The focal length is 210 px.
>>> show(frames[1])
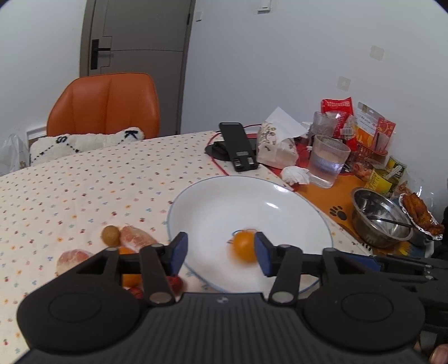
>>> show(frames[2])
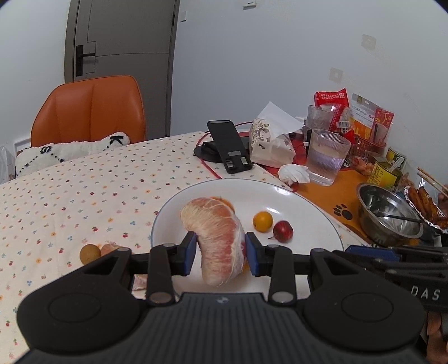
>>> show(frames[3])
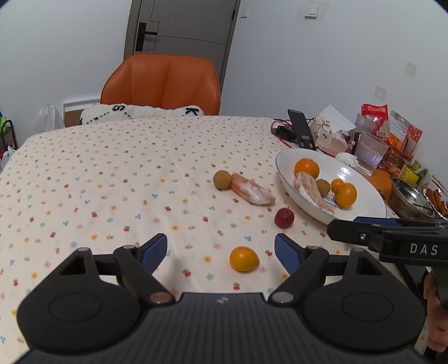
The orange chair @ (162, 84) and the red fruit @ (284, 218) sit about 745 mm from each other.
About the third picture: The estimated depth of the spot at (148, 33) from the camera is 1174 mm.
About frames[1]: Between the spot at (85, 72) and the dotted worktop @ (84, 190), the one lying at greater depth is the spot at (85, 72).
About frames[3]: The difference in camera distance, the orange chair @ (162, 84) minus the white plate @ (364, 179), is 414 mm.
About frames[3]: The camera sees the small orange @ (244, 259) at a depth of 179 mm.
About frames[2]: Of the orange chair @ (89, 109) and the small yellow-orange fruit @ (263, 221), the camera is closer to the small yellow-orange fruit.
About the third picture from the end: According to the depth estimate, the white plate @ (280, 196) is 315 mm from the camera.
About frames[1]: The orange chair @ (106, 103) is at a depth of 665 mm.
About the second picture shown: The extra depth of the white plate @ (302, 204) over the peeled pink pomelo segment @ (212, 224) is 108 mm.
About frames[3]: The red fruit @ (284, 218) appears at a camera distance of 239 mm.
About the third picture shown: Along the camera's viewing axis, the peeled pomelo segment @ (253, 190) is 268 mm out.
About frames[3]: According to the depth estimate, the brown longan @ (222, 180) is 278 mm from the camera.
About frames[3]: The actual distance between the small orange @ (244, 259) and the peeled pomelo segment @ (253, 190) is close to 110 mm.
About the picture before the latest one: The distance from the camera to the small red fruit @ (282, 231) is 230 mm.
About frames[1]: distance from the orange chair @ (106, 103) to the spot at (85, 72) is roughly 877 mm
